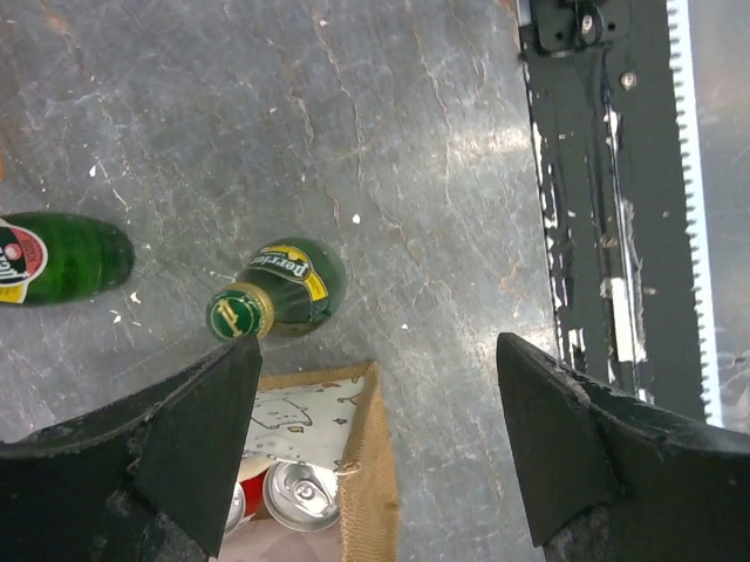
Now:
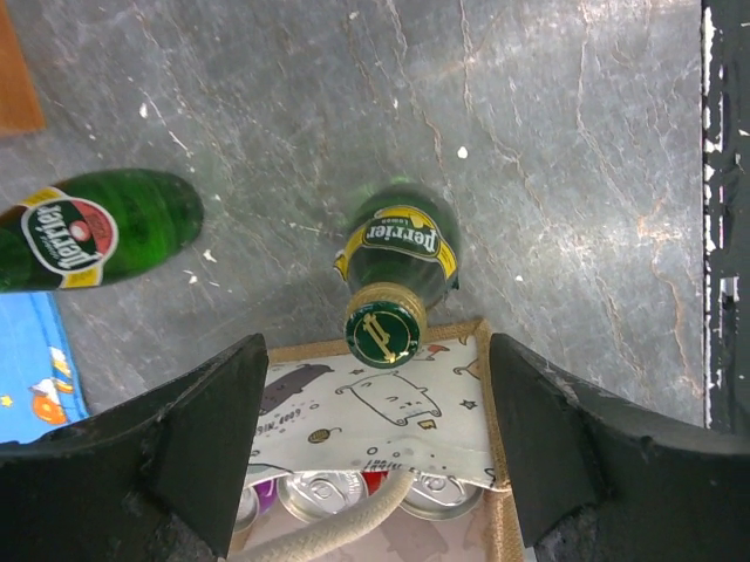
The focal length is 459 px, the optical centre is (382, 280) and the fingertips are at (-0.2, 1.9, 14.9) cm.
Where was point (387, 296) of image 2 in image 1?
[241, 288]
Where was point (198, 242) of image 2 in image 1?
[126, 285]
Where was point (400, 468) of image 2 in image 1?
[259, 454]
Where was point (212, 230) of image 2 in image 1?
[140, 274]
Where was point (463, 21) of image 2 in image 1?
[357, 120]
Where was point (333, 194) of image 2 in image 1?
[248, 248]
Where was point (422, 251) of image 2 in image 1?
[290, 274]
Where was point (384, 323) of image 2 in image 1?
[235, 307]
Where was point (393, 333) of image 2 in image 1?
[240, 315]
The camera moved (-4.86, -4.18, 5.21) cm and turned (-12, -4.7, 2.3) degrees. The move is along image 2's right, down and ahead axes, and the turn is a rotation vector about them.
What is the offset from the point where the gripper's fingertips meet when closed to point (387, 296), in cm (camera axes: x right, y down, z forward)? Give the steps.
Match in image 1: (241, 288)
Lens distortion: small
With the camera's turn undone = (241, 288) rotated by (12, 4.7, -2.3) degrees = (278, 197)
Shift in x = 278 - 387 = -109 px
Pixels from centre = 278 - 382 = -104 px
Depth = (focal length × move right - pixels from centre × move ahead) / shift = (459 × (-4.86) - (-104) × 5.21) / (-109) = (-2230.74 - (-541.84)) / (-109) = -1688.9 / (-109) = 15.5 cm
Right of the camera = (x - centre x) × depth / focal length = (387 - 382) × 15.5 / 459 = 0.2 cm
Down from the camera = (y - centre y) × depth / focal length = (296 - 280) × 15.5 / 459 = 0.5 cm
From the fingertips = (right, down, depth) - fingertips = (0.2, 0.5, 15.5) - (-0.2, 1.9, 14.9) = (0.4, -1.4, 0.6) cm
Between the fingers? maybe
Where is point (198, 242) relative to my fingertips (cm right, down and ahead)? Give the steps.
Match in image 1: (126, 285)
Lens distortion: small
With the camera's turn undone = (126, 285) rotated by (12, 4.7, -2.3) degrees = (168, 199)
Shift in y = 199 - 242 = -43 px
Pixels from centre = 199 - 280 = -81 px
Depth = (focal length × move down - pixels from centre × move ahead) / shift = (459 × (-4.18) - (-81) × 5.21) / (-43) = (-1918.62 - (-422.01)) / (-43) = -1496.61 / (-43) = 34.8 cm
Right of the camera = (x - centre x) × depth / focal length = (198 - 382) × 34.8 / 459 = -14.0 cm
Down from the camera = (y - centre y) × depth / focal length = (242 - 280) × 34.8 / 459 = -2.9 cm
From the fingertips = (right, down, depth) - fingertips = (-14.0, -2.9, 34.8) - (-0.2, 1.9, 14.9) = (-13.8, -4.8, 19.9) cm
Between the fingers? no
